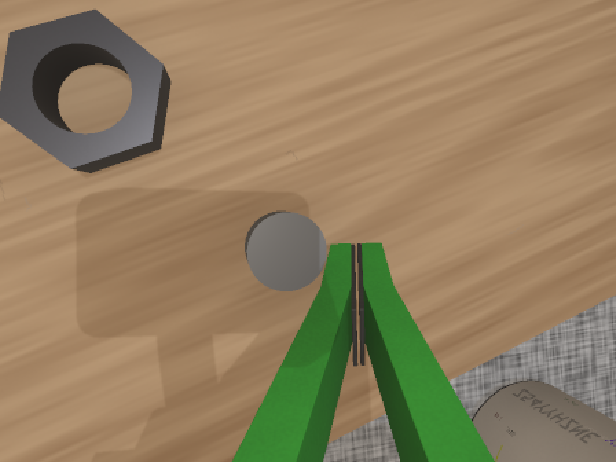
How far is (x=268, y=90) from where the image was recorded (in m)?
0.165

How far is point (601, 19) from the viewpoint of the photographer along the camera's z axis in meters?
0.184

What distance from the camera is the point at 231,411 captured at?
0.555 ft

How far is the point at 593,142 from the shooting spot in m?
0.186

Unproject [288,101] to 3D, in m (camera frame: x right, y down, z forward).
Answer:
(-0.007, -0.045, 0.166)

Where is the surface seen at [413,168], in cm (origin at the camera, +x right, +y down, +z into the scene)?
(3.9, -2.3, 17.5)

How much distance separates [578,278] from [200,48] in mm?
169

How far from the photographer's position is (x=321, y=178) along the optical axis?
0.169m

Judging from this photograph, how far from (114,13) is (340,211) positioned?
0.096 meters

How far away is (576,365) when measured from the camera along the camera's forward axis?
0.191 meters

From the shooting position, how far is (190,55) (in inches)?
6.30

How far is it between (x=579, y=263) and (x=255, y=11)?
0.158 metres

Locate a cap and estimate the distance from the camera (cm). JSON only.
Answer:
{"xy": [285, 250], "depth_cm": 14.9}

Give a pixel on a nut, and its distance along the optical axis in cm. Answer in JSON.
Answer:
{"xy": [44, 79], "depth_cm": 14.2}

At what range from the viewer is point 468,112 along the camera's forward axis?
0.580 ft
